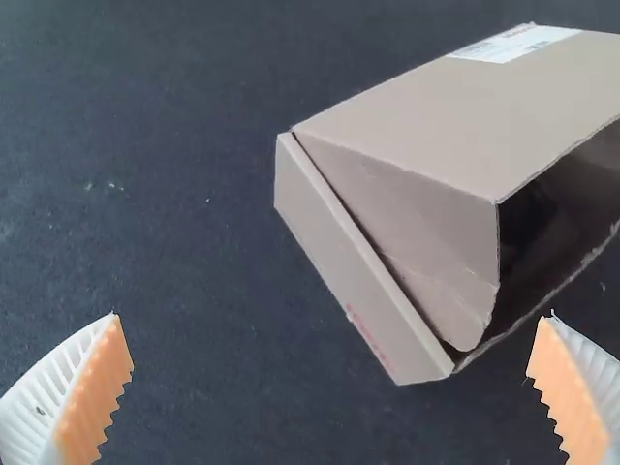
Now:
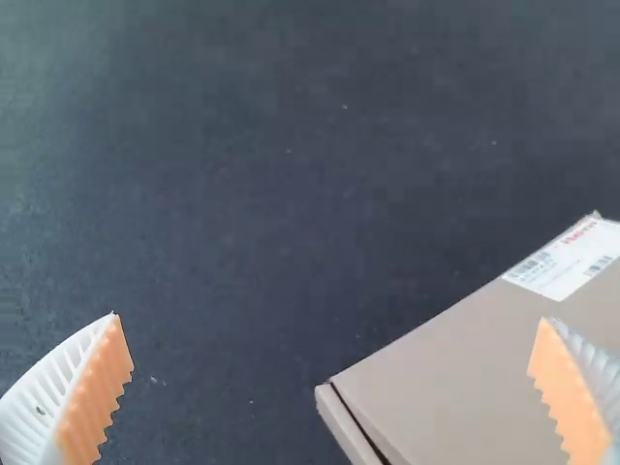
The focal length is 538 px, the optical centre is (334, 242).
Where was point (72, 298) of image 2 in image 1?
[36, 124]
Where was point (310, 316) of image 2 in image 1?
[263, 119]
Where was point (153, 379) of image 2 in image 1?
[111, 185]
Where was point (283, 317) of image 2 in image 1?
[238, 120]
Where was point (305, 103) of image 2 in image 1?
out of view
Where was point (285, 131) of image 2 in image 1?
out of view
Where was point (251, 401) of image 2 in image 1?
[206, 198]
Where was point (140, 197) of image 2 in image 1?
[106, 32]
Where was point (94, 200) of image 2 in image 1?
[62, 39]
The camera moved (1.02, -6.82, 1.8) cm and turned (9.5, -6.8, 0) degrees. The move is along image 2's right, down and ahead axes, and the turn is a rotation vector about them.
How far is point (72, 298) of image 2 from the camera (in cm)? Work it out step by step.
Match in image 1: (36, 124)
Lens distortion: too large to triangulate
Depth ≈ 32.8 cm
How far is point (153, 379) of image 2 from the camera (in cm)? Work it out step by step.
Match in image 1: (111, 185)
Lens distortion: too large to triangulate
Depth ≈ 30.5 cm
